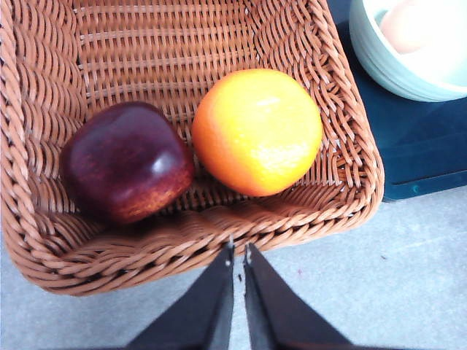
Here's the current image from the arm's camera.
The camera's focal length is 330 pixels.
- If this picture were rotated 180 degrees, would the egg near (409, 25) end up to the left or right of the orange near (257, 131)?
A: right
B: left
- B: left
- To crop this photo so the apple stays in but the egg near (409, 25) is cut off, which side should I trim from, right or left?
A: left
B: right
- B: right
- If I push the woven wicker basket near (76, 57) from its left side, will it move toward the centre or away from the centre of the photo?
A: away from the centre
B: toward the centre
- B: toward the centre
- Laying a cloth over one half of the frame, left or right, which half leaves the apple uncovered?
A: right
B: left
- A: right
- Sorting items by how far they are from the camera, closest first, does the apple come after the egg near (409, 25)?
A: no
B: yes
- A: no
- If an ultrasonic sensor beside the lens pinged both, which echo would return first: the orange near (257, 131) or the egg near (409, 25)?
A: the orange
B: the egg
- A: the orange
